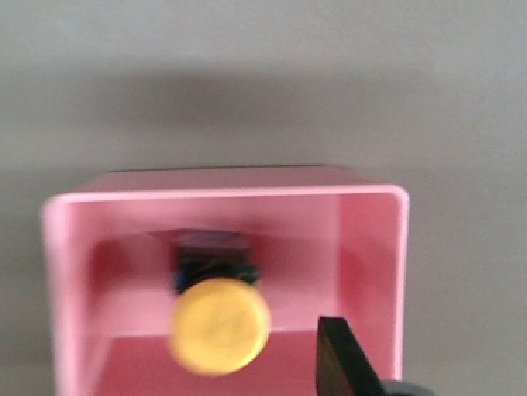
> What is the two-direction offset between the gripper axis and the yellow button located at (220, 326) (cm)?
right: 2.0 cm / down: 2.2 cm
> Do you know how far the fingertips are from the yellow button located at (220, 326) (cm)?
5.6 cm
